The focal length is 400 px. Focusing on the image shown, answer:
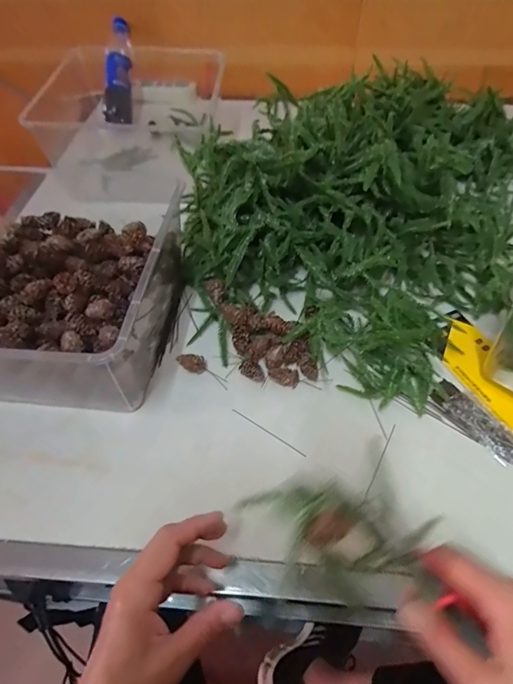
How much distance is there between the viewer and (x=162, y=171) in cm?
89.7

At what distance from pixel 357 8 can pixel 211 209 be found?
0.645 metres

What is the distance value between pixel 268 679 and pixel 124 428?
23.93 inches

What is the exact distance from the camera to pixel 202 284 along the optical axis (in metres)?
0.575

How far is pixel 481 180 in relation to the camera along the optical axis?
2.329 feet

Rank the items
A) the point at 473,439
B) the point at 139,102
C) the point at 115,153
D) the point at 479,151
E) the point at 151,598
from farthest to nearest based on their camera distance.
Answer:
the point at 139,102 → the point at 115,153 → the point at 479,151 → the point at 473,439 → the point at 151,598

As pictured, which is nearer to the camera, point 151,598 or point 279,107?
point 151,598

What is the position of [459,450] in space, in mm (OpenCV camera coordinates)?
(227, 121, 453)

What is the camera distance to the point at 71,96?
784 millimetres

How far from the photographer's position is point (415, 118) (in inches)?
26.32

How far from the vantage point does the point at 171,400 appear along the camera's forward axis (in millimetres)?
489

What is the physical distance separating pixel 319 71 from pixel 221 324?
81.0 centimetres

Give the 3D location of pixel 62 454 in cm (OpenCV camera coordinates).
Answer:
(-21.9, 12.7, 45.5)

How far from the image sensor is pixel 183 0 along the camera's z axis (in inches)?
32.46

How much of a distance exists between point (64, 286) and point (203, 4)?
755 millimetres

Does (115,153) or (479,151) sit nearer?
(479,151)

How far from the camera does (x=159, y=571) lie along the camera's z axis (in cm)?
28.3

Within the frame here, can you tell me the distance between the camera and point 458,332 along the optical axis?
54.2cm

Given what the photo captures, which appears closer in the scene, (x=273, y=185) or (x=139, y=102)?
(x=273, y=185)

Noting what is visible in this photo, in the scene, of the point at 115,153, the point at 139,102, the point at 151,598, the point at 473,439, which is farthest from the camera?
the point at 139,102

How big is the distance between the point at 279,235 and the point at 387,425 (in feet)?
0.941

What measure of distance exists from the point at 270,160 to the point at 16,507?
520 mm

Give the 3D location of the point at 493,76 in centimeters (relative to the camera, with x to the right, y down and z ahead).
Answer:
(54.2, -60.8, 92.4)
